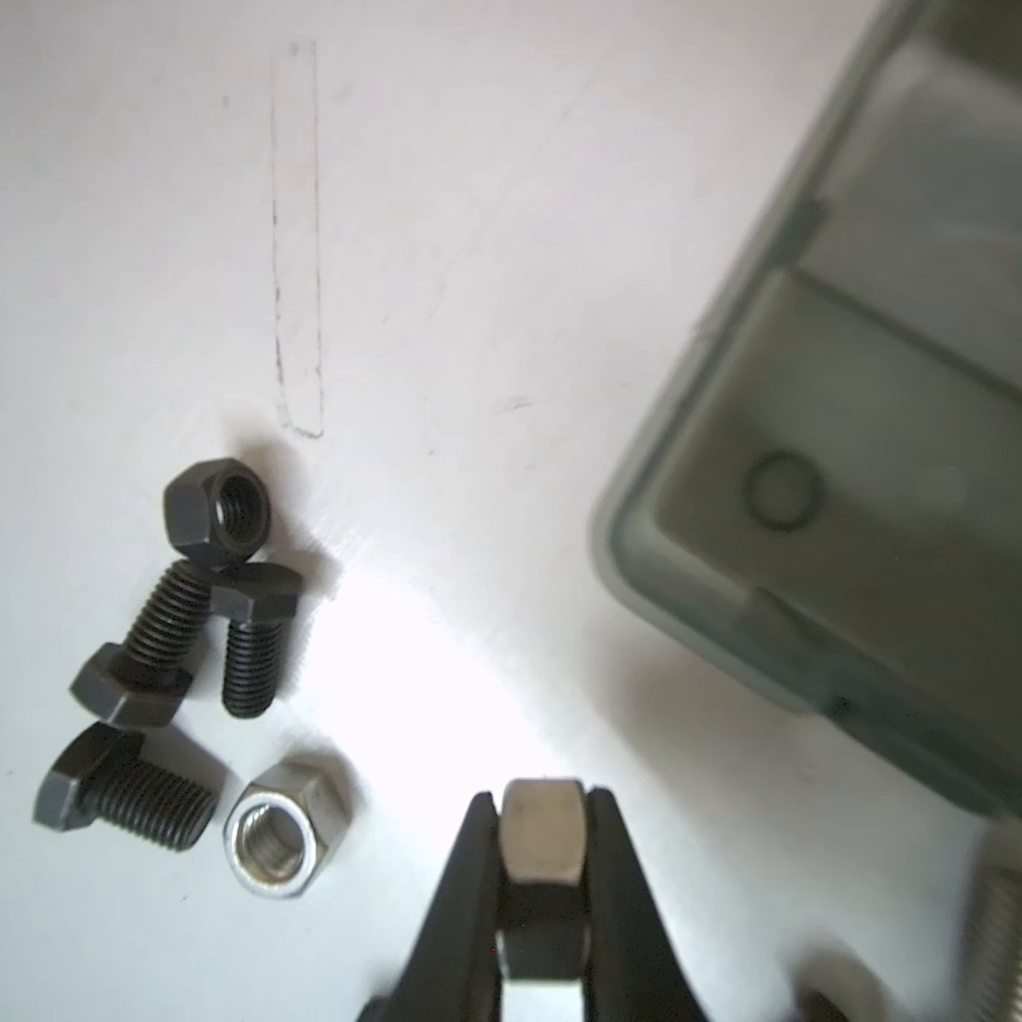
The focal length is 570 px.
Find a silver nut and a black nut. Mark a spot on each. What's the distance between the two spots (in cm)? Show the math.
Silver nut: pixel (288, 818), depth ≈ 13.5 cm
Black nut: pixel (220, 516), depth ≈ 12.6 cm
Gap across the image ≈ 6.8 cm
Depth gap = 13.5 - 12.6 = 0.9 cm
Distance = √(gap across the image² + depth gap²) = √(6.8² + 0.9²) = 6.9 cm
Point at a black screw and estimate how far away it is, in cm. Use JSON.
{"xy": [100, 782], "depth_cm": 13.3}
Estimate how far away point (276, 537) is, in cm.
14.3
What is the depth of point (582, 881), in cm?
7.7
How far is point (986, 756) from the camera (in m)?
0.114
